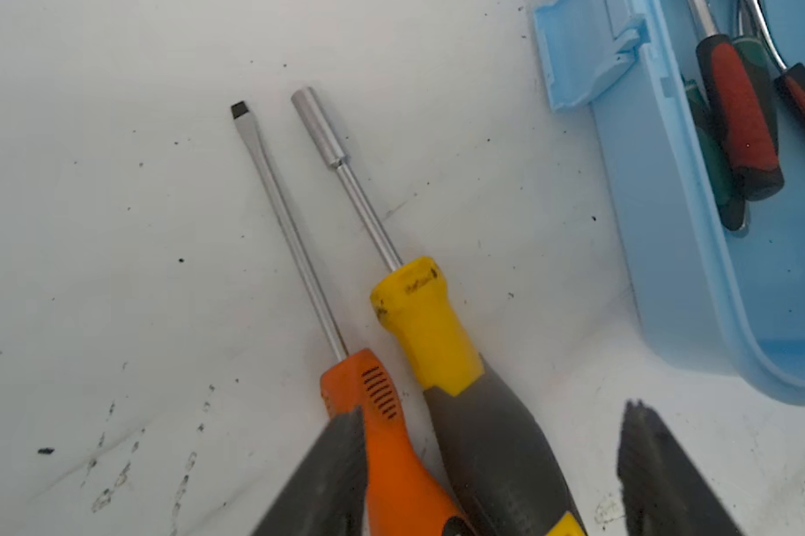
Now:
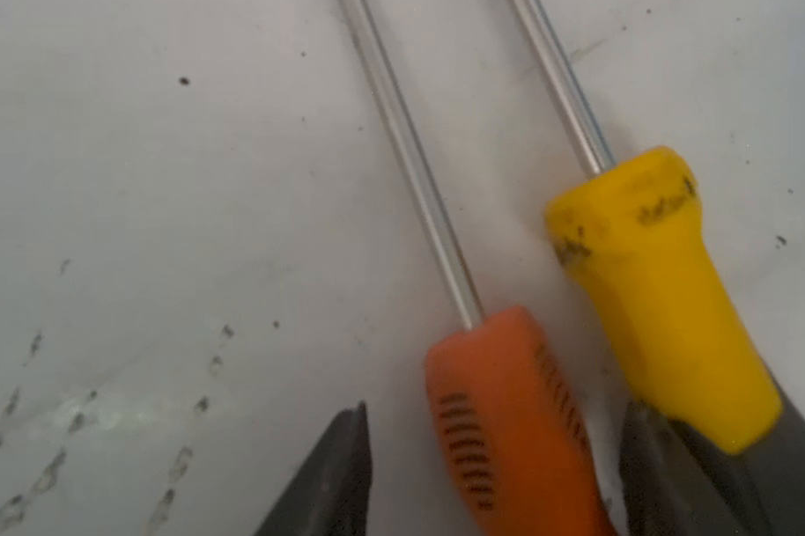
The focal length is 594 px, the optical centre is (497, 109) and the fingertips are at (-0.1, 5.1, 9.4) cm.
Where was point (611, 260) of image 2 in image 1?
[395, 313]
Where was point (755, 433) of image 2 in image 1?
[466, 384]
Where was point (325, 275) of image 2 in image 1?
[263, 349]
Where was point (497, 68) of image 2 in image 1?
[349, 227]
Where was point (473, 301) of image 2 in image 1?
[343, 350]
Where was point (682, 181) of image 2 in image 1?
[429, 271]
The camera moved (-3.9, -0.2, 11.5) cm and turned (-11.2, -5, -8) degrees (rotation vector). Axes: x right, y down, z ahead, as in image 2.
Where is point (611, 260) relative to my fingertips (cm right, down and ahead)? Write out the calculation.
Match in image 1: (395, 313)
Lens distortion: small
Corrected for the turn = (395, 313) rotated by (11.2, 5, 8) degrees = (433, 177)
Parallax in x = 433 − 611 = -178 px
Pixels from centre = 433 − 497 = -64 px
Depth = (focal length × move right − pixels from centre × move ahead) / parallax = (594 × (-3.9) − (-64) × 11.5) / (-178) = (-2316.6 − (-736)) / (-178) = -1580.6 / (-178) = 8.9 cm
Right of the camera ≈ 1.7 cm
Down from the camera ≈ 2.1 cm
Offset = (right, down, depth) − fingertips = (1.7, 2.1, 8.9) − (-0.1, 5.1, 9.4) = (1.8, -3.0, -0.5) cm
Would the fingertips close on that exact spot? no
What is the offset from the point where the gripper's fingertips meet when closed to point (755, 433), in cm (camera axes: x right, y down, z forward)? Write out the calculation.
Match in image 1: (466, 384)
Lens distortion: small
Corrected for the turn = (466, 384) rotated by (11.2, 5, 8) degrees = (491, 250)
Parallax in x = 491 − 755 = -264 px
Pixels from centre = 491 − 497 = -6 px
Depth = (focal length × move right − pixels from centre × move ahead) / parallax = (594 × (-3.9) − (-6) × 11.5) / (-264) = (-2316.6 − (-69)) / (-264) = -2247.6 / (-264) = 8.5 cm
Right of the camera ≈ 3.7 cm
Down from the camera ≈ 4.4 cm
Offset = (right, down, depth) − fingertips = (3.7, 4.4, 8.5) − (-0.1, 5.1, 9.4) = (3.8, -0.7, -0.9) cm
Would the fingertips close on that exact spot? maybe
